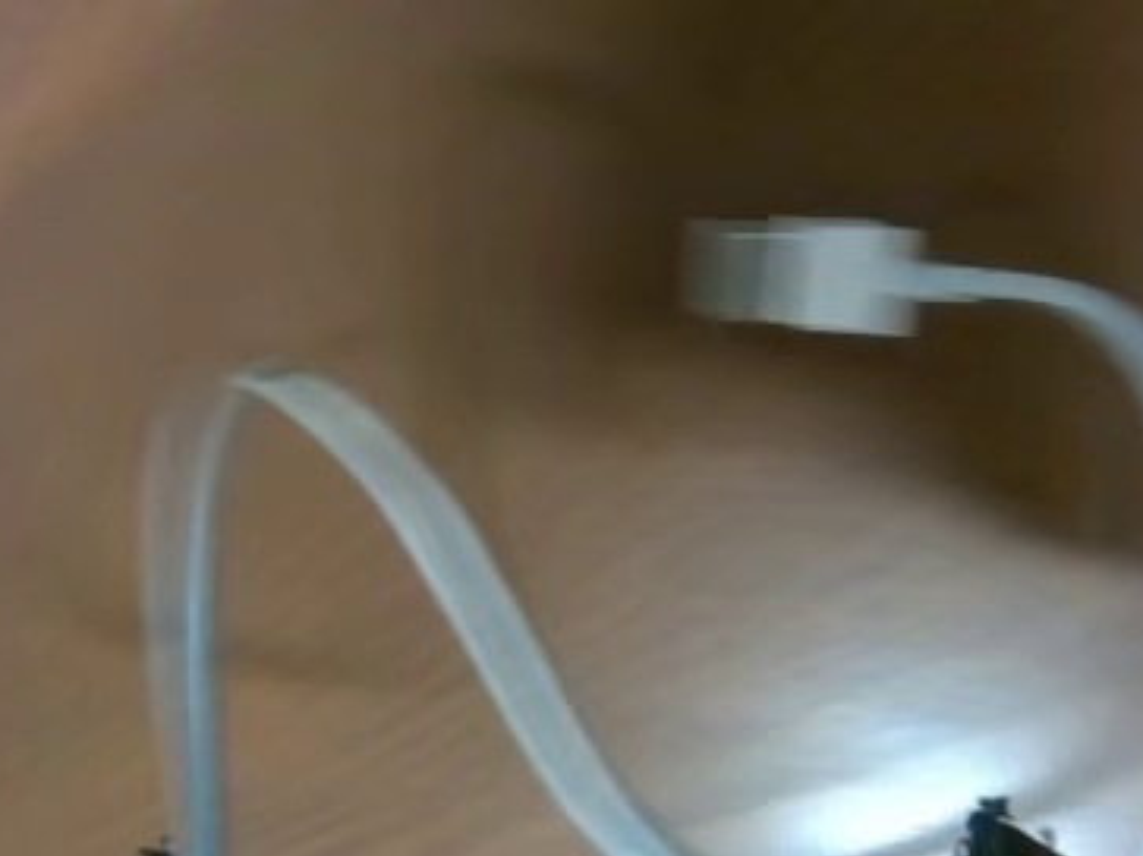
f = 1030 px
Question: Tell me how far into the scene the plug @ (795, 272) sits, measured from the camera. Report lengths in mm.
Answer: I'd estimate 136 millimeters.

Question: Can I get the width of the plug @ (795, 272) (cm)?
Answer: My estimate is 1.4 centimeters.

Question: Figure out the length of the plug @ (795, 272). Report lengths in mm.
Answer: I make the plug @ (795, 272) about 29 millimeters.

